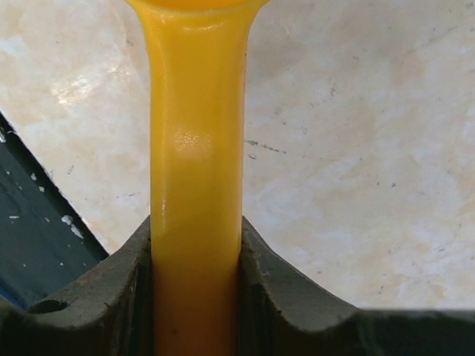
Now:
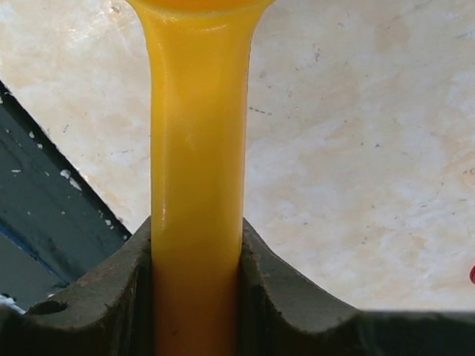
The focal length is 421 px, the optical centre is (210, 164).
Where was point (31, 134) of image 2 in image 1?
[33, 176]
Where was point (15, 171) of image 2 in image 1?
[13, 217]
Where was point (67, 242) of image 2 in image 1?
hidden
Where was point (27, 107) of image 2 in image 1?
[31, 146]
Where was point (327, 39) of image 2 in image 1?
[342, 73]
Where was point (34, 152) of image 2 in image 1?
[35, 196]
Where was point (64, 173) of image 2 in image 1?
[65, 219]
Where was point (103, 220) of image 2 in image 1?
hidden
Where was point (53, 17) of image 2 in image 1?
[65, 51]
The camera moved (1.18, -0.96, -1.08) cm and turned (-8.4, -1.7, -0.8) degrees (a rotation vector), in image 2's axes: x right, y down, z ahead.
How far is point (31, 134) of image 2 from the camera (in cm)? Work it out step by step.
Match in image 1: (33, 176)
Lens distortion: small
Without the rotation = (33, 176) rotated by (8.4, 1.7, 0.8) degrees = (47, 112)
Parallax in y = 112 - 134 = -22 px
Pixels from centre = 112 - 164 = -52 px
Depth = (focal length × move down - pixels from centre × move ahead) / parallax = (421 × (-0.96) - (-52) × (-1.08)) / (-22) = (-404.16 - 56.16) / (-22) = -460.32 / (-22) = 20.9 cm
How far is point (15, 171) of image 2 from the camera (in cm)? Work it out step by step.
Match in image 1: (13, 217)
Lens distortion: small
Without the rotation = (13, 217) rotated by (8.4, 1.7, 0.8) degrees = (29, 152)
Parallax in y = 152 - 171 = -19 px
Pixels from centre = 152 - 164 = -12 px
Depth = (focal length × move down - pixels from centre × move ahead) / parallax = (421 × (-0.96) - (-12) × (-1.08)) / (-19) = (-404.16 - 12.96) / (-19) = -417.12 / (-19) = 22.0 cm
